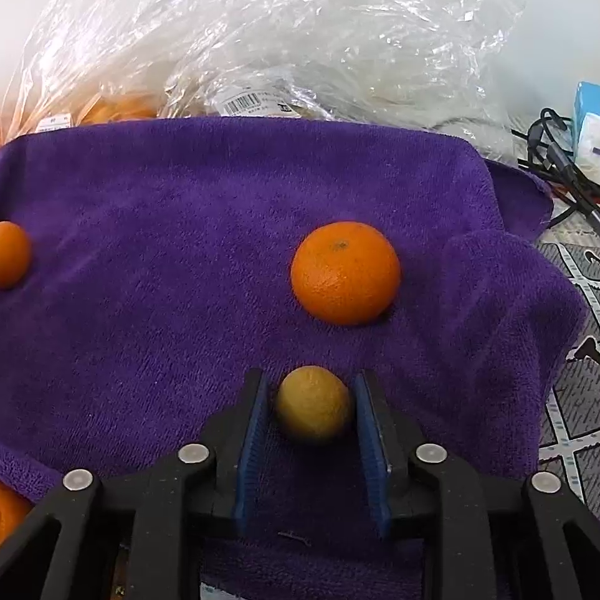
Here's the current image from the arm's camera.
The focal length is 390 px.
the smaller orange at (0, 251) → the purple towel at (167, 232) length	9.6 cm
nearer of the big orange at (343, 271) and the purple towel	the big orange
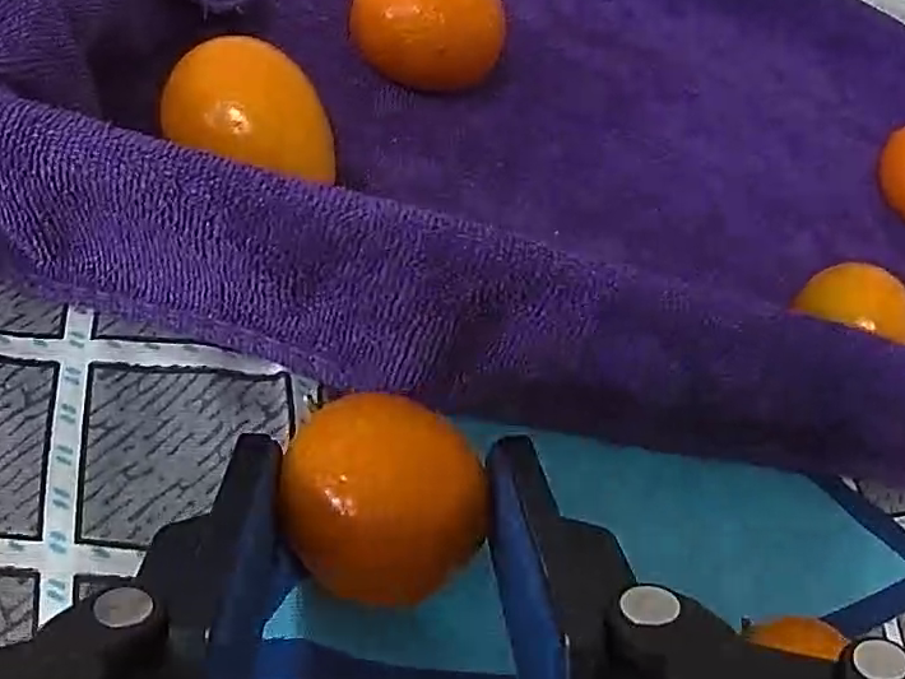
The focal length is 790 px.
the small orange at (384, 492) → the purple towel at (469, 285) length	3.9 cm
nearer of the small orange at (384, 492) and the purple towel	the small orange
